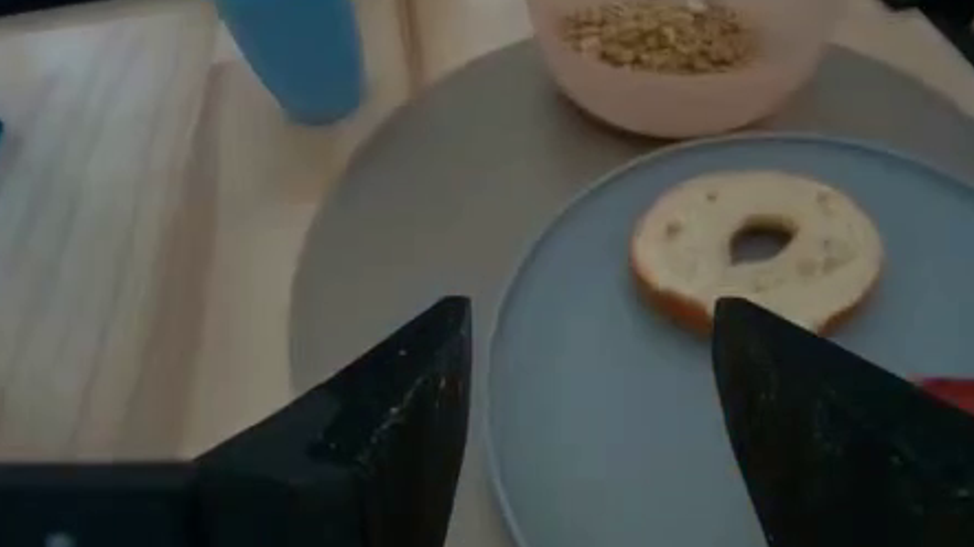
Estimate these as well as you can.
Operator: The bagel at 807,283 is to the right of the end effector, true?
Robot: Yes
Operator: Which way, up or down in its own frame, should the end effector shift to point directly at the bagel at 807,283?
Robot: Down
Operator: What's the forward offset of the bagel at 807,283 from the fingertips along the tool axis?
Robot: 18.1 centimetres
